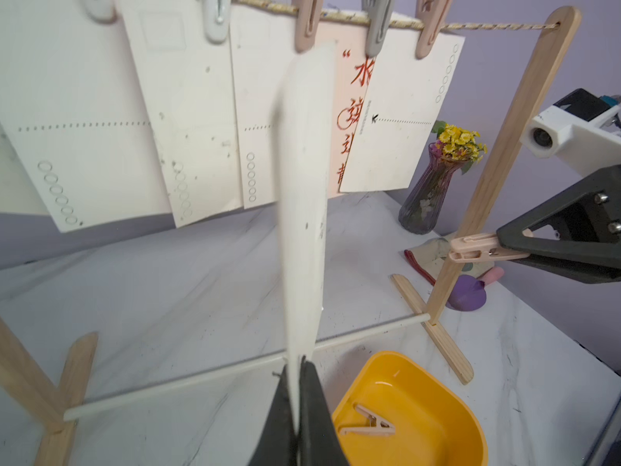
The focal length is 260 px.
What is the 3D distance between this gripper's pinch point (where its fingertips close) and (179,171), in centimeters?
16.0

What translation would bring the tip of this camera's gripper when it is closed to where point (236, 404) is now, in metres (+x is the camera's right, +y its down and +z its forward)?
(-0.105, 0.183, 0.281)

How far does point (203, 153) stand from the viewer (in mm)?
191

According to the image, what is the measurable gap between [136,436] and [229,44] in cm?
43.3

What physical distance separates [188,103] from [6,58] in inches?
3.22

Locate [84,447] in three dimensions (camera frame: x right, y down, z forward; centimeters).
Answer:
(-28.0, 24.8, 31.6)

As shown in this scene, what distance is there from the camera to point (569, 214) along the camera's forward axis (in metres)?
0.222

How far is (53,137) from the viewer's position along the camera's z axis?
0.144 meters

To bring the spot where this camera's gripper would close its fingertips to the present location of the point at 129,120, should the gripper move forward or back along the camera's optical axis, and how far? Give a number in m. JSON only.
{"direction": "forward", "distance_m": 0.060}

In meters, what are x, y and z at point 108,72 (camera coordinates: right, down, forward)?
(-0.112, -0.083, 0.139)

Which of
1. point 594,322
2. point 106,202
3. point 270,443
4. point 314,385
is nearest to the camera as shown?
point 270,443

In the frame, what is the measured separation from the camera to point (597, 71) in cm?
49.0

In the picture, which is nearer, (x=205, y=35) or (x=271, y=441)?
(x=271, y=441)

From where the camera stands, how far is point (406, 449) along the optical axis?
36.9 cm

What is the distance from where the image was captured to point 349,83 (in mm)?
209

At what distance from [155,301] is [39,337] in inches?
6.41

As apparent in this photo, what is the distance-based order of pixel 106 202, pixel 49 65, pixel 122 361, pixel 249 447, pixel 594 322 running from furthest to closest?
pixel 594 322 → pixel 122 361 → pixel 249 447 → pixel 106 202 → pixel 49 65

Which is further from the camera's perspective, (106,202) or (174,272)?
(174,272)

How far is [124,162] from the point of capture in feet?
0.551

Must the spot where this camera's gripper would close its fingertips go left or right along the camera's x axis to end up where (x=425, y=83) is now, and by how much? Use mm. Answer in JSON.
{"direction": "right", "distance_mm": 107}

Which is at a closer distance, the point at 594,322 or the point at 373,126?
the point at 373,126

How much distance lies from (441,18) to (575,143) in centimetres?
15.1

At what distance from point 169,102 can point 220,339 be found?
0.379m

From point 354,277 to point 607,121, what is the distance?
437 millimetres

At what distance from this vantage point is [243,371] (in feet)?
1.348

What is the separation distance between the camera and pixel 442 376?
458mm

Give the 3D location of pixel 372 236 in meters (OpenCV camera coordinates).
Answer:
(0.164, 0.008, 0.706)
